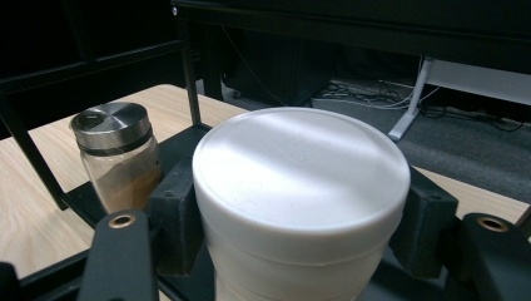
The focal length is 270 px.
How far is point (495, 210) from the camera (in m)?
0.315
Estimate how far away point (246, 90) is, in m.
1.564
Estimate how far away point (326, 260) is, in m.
0.060
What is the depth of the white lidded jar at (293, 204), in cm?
6.7
